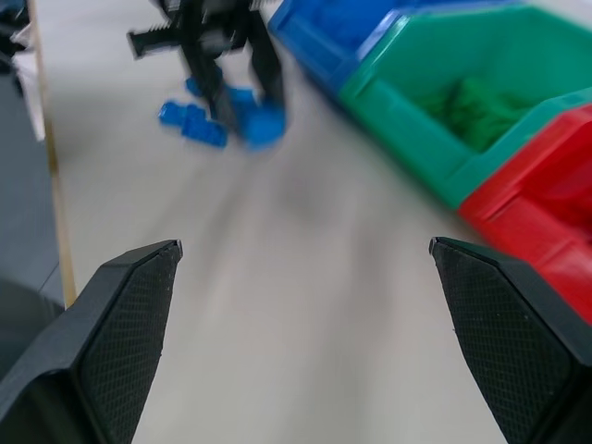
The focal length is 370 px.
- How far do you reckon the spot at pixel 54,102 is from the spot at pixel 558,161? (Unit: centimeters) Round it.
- 32 cm or so.
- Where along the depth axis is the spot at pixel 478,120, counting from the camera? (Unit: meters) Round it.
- 0.25 m, roughly.
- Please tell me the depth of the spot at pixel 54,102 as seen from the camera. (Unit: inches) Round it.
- 10 in from the camera.
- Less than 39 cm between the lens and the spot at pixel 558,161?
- yes
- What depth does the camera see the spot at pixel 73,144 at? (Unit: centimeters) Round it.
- Maybe 24 cm.
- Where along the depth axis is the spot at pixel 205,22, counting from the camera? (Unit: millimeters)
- Looks like 209 mm.
